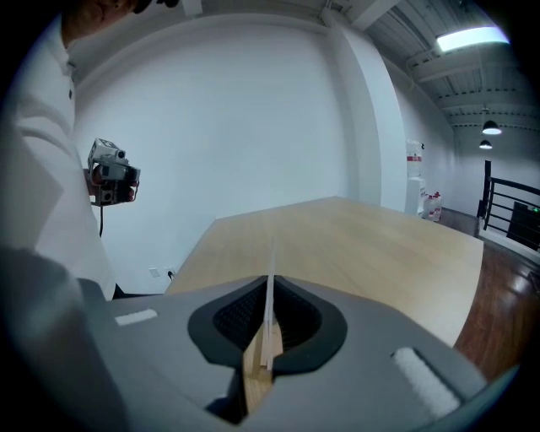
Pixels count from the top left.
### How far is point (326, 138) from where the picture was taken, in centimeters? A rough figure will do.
89 centimeters.

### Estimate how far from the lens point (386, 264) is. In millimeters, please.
235 millimeters.

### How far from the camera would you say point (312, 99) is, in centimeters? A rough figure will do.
79 centimeters.

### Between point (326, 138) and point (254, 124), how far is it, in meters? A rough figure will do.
0.57 meters.

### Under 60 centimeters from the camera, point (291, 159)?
Nope.

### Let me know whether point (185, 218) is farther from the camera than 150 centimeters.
Nope.

